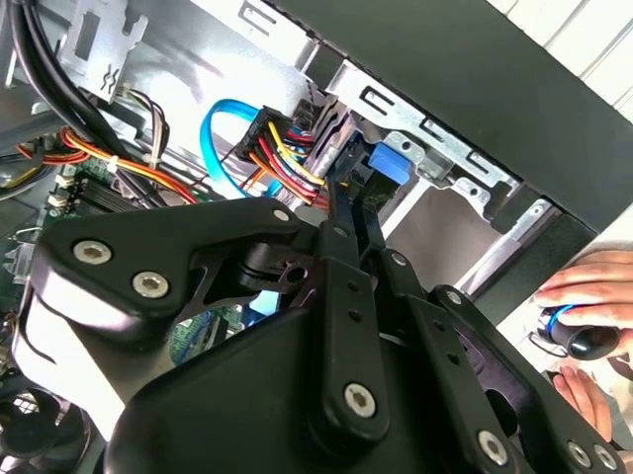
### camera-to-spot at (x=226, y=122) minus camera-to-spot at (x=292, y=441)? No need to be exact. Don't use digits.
twenty-five centimetres

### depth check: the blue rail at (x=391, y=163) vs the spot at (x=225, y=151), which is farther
the spot at (x=225, y=151)

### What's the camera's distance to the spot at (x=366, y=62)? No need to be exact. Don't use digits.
twelve centimetres

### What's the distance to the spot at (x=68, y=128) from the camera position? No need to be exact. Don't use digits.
twenty-three centimetres

